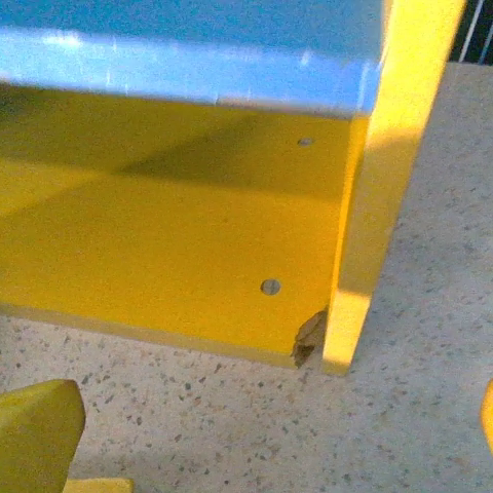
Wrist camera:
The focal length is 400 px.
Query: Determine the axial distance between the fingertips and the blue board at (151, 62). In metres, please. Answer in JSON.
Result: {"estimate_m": 0.030}
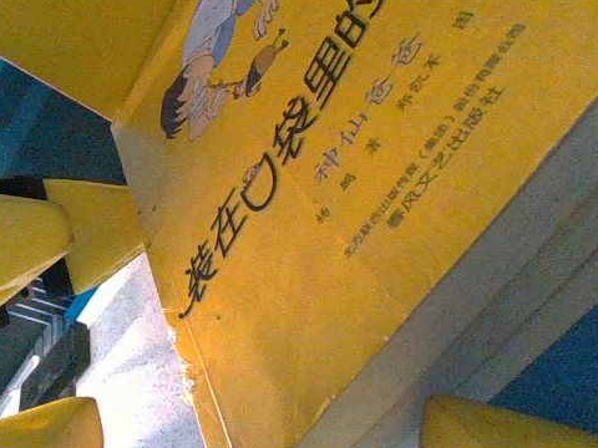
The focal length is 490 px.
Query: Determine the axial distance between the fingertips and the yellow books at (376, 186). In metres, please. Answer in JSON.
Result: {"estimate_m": 0.015}
